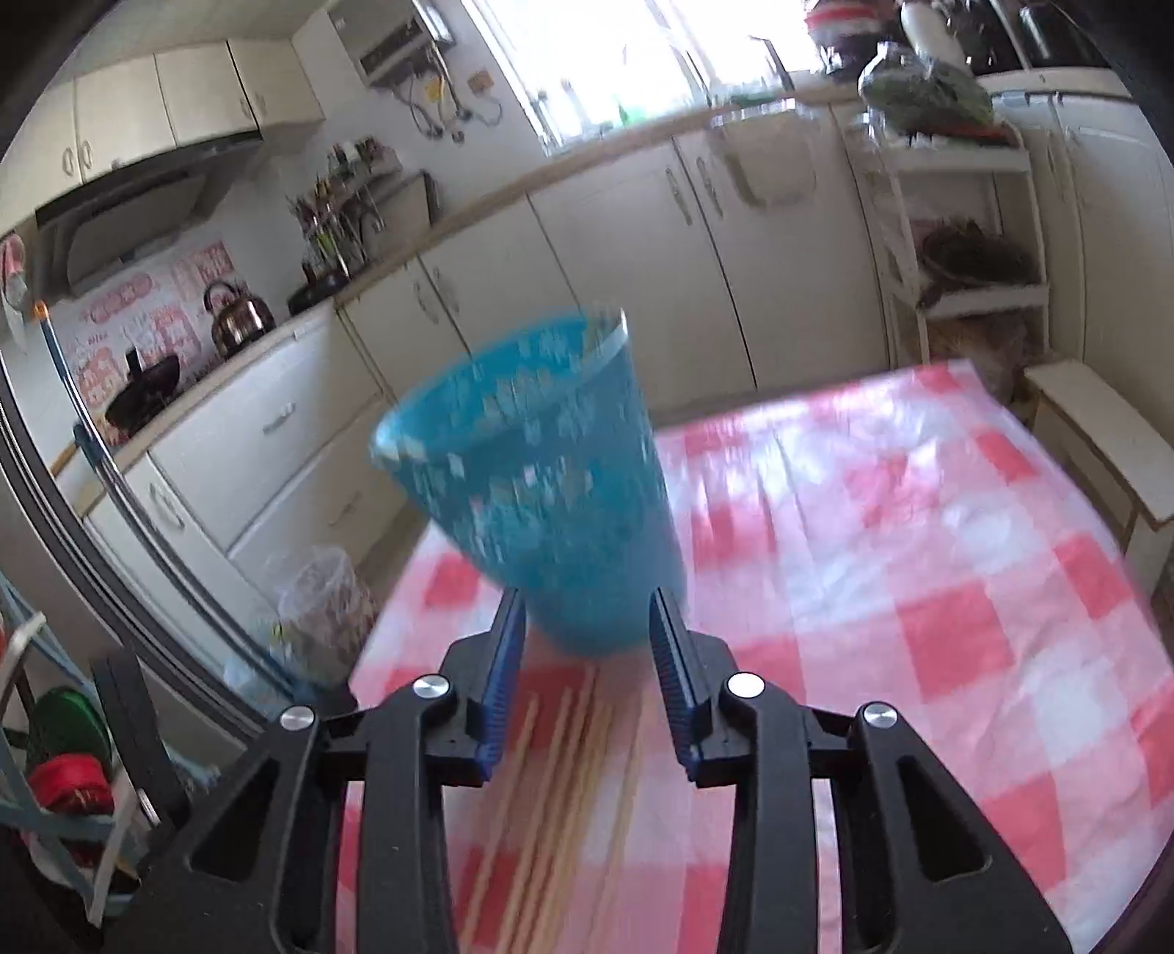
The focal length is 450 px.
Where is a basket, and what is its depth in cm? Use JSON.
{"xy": [527, 452], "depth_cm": 16.0}
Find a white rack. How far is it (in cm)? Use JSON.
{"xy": [886, 164], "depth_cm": 47.5}
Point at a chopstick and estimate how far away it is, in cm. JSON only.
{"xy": [532, 710], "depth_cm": 23.3}
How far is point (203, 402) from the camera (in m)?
0.81
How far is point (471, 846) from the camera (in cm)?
17.2
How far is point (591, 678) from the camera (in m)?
0.24
